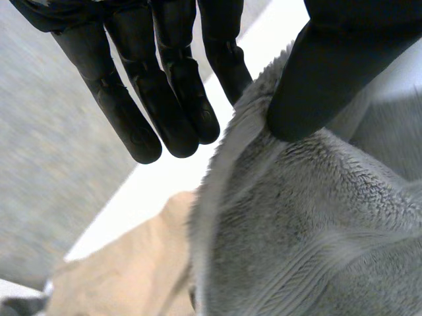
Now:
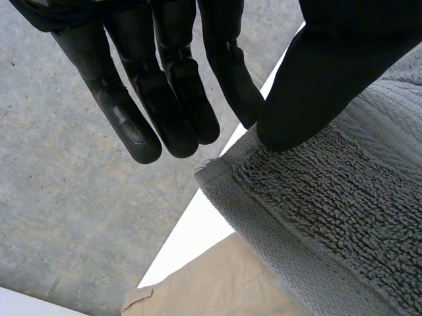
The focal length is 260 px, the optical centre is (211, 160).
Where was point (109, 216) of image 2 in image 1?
[44, 204]
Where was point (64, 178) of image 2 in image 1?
[7, 172]
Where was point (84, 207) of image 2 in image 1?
[22, 197]
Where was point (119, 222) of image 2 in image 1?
[52, 210]
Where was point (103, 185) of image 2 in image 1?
[41, 180]
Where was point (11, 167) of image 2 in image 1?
out of view
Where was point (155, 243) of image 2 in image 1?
[81, 228]
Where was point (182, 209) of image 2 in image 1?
[106, 203]
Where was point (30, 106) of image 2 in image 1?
out of view
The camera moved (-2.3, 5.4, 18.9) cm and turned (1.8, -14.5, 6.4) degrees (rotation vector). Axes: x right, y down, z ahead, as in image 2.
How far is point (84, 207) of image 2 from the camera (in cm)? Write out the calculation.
Match in image 1: (22, 197)
Lens distortion: small
Corrected for the turn = (22, 197) rotated by (-1.8, 14.5, -6.4) degrees = (112, 215)
Shift in x = 112 - 84 = 28 px
Pixels from centre = 112 - 211 = -99 px
Depth = (focal length · move right - pixels from centre · move ahead) / shift = (260 · (-2.3) - (-99) · 18.9) / 28 = (-598 - (-1871.1)) / 28 = 1273.1 / 28 = 45.5 cm
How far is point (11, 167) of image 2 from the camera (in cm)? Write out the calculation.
Match in image 1: out of view, so can't triangulate
Estimated depth ≈ 41.8 cm
